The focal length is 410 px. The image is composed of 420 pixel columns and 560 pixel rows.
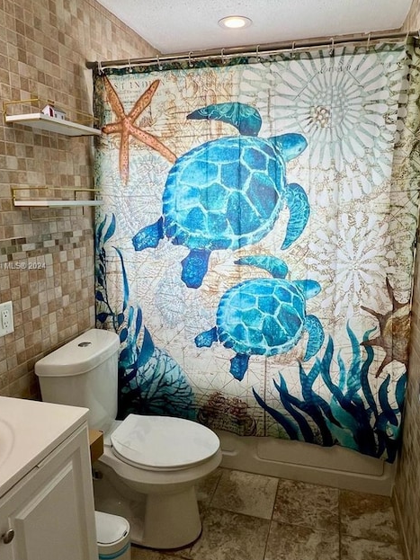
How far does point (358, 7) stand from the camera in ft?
6.76

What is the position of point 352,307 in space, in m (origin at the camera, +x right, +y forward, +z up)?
(0.64, 1.85, -0.12)

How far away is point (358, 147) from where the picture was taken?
1.71 meters

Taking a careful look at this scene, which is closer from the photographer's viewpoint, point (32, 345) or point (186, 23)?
point (32, 345)

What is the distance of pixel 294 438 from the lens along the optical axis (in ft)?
6.85

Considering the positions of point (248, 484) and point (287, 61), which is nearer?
point (287, 61)

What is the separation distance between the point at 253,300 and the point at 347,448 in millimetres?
887

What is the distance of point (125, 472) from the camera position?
1684mm

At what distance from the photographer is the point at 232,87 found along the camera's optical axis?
181 centimetres

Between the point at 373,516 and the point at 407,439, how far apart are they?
0.43 m

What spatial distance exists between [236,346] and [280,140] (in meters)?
0.98

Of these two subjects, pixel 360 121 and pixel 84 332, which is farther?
pixel 84 332

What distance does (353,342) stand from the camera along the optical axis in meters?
1.89

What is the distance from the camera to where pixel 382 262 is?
1777 mm

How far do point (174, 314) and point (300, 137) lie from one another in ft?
3.35

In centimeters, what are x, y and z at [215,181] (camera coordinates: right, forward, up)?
(3, 188, 45)

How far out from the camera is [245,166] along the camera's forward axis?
1832 mm

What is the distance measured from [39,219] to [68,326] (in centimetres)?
52

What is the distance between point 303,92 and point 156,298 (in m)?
1.17

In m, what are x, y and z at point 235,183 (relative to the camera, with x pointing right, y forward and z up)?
(0.11, 1.85, 0.43)

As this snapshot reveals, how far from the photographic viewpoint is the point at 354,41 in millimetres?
1643
